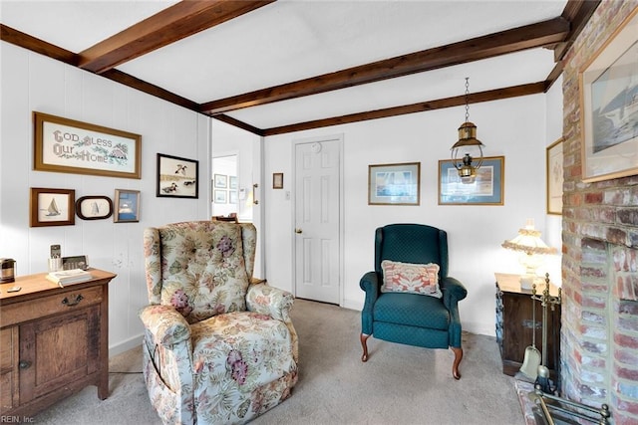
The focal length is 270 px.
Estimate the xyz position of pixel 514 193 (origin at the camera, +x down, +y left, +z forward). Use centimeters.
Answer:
(-18, -183, 256)

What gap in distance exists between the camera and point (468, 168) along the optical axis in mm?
2420

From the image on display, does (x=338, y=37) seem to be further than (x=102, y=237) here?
No

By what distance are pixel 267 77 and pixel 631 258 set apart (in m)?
2.53

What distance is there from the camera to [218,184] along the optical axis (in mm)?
5949

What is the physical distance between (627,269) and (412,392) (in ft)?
4.41

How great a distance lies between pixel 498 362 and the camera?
216cm

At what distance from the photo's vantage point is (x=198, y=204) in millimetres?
2967

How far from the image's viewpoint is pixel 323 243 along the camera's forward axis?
11.5 ft

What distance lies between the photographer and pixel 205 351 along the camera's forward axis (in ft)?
4.65

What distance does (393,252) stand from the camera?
2.62 m

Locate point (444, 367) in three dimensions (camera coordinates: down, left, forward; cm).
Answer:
(119, -96, 210)

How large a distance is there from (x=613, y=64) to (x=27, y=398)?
316 cm

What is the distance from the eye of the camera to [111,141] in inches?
87.7

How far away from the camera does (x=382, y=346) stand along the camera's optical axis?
2.43 meters

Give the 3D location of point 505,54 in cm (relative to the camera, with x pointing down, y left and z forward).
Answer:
(-106, -124, 182)

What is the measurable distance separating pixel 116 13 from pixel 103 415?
7.65ft

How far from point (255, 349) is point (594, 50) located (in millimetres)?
2297

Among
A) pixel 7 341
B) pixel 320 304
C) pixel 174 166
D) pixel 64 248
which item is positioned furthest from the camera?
pixel 320 304

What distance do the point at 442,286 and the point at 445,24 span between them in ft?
6.14

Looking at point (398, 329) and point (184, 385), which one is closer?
point (184, 385)

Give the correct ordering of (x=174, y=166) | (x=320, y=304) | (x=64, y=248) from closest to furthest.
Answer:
(x=64, y=248), (x=174, y=166), (x=320, y=304)

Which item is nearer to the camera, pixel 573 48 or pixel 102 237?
pixel 573 48
